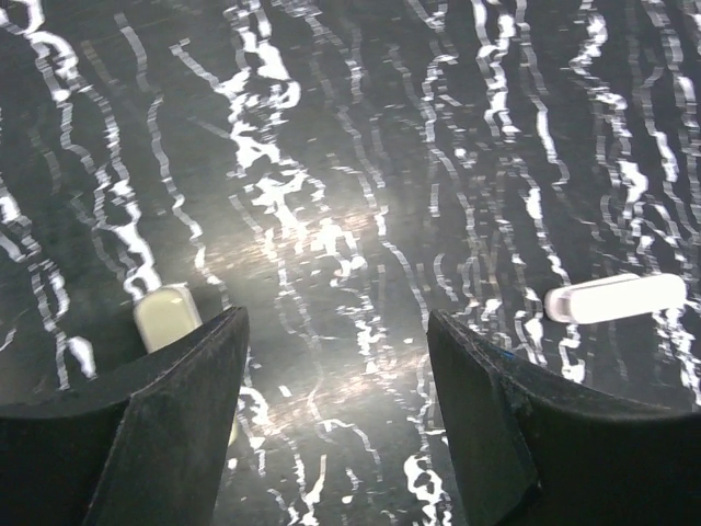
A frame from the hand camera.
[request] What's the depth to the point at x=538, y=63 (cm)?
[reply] 39.0 cm
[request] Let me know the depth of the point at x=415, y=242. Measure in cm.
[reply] 34.4 cm
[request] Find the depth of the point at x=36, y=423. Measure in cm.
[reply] 4.5 cm
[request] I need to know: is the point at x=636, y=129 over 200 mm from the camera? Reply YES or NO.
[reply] YES
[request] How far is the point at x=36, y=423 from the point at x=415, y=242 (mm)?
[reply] 315 mm
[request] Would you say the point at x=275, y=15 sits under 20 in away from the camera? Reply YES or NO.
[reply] YES
